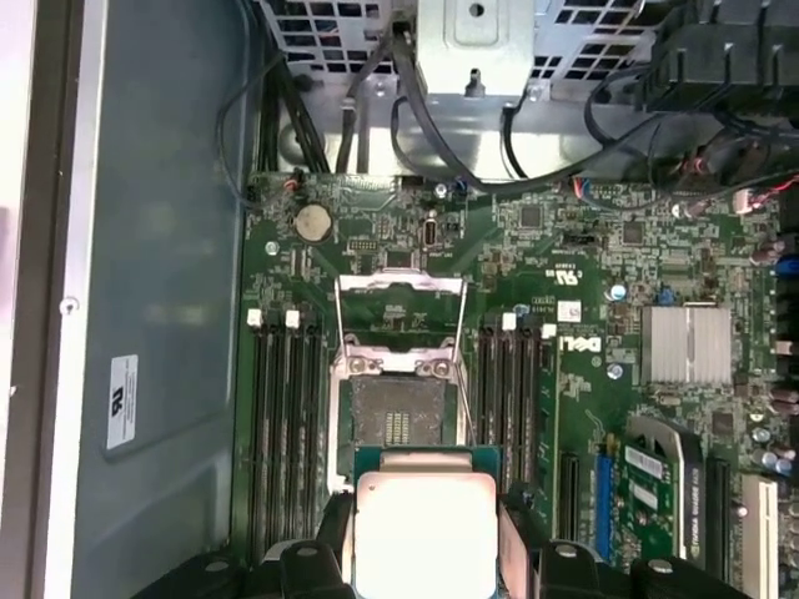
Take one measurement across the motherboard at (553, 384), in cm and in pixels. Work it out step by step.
True span ≈ 30.0 cm
Endpoints: (238, 361), (772, 400)
Span in the image = √((772 − 238)² + (400 − 361)²) = 535 px
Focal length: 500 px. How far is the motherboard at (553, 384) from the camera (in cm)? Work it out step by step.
Distance from the camera = focal length × true span ÷ span in the image = 500 × 30.0 ÷ 535 = 28.0 cm
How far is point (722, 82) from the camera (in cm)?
20.9
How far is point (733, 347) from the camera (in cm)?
27.6
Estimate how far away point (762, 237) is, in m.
0.279
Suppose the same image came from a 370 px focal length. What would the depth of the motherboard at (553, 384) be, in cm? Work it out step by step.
Distance from the camera = focal length × true span ÷ span in the image = 370 × 30.0 ÷ 535 = 20.7 cm
